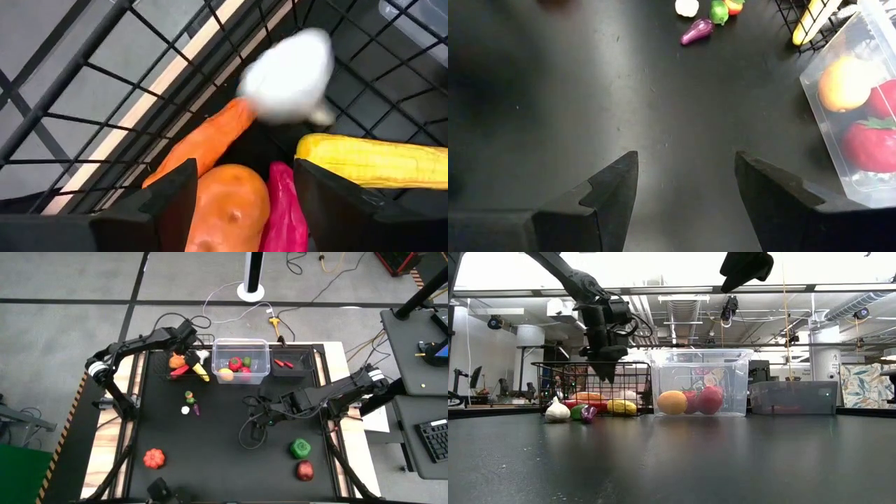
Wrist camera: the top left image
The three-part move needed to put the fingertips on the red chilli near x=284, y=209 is 0.03 metres right, 0.05 metres down and 0.03 metres forward.
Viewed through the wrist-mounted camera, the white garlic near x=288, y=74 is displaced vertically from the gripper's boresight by 0.04 metres up.
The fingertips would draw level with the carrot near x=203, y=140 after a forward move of 0.06 metres.
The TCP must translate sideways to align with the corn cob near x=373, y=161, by 0.08 metres right.
